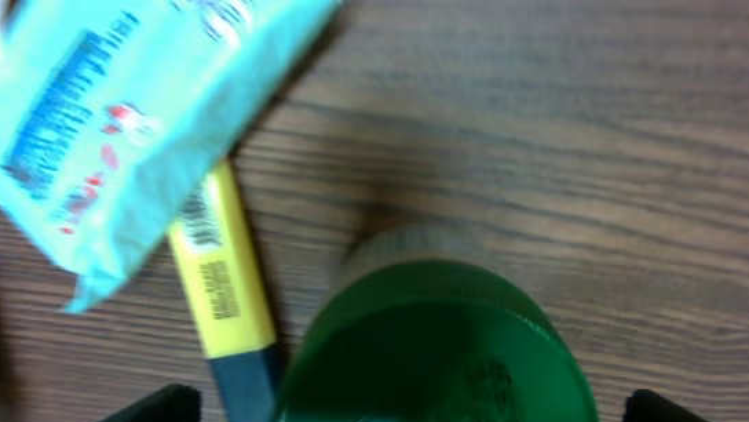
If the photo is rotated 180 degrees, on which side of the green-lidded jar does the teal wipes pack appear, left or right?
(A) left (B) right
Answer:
B
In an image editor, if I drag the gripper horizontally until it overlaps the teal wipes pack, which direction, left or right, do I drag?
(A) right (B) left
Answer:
B
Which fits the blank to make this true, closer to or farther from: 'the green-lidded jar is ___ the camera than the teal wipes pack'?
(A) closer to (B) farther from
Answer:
A
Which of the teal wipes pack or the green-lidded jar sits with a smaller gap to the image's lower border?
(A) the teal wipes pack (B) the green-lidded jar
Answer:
B
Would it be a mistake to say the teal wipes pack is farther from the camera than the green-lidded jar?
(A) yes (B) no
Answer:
B
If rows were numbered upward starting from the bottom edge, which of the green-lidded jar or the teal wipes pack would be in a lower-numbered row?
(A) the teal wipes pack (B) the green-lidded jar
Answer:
B
